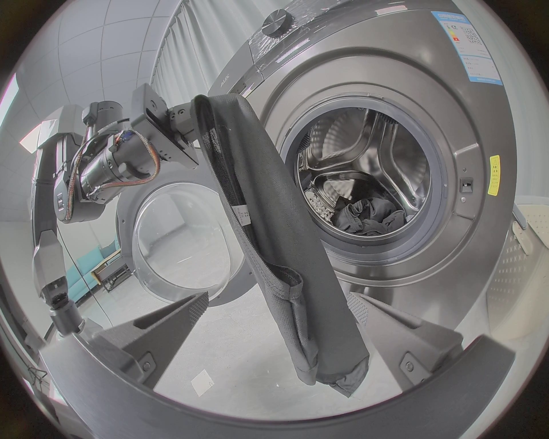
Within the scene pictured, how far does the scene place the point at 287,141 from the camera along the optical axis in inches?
10.67

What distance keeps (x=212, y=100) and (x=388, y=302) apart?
1.606 feet

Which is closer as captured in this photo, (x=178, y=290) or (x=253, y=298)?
(x=178, y=290)

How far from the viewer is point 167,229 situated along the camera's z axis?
0.324m

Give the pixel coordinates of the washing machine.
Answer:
[400, 85]

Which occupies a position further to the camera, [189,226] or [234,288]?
[234,288]

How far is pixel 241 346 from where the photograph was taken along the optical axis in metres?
0.470

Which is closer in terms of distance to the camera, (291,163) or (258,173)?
(258,173)

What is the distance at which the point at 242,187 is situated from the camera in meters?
0.129

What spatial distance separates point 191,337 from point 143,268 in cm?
49.6

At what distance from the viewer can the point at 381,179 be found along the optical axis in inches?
16.38

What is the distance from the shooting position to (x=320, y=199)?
0.595 metres

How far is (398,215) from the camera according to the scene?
375 mm

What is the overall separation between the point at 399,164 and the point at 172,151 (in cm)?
54.8

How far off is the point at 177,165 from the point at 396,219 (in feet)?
1.990

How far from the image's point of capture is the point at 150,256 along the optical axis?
323 millimetres

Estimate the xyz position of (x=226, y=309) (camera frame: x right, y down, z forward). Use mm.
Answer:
(-256, 472, 677)

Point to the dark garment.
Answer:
(275, 229)

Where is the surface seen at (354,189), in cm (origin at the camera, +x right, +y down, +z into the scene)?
(29.2, -10.9, 50.5)
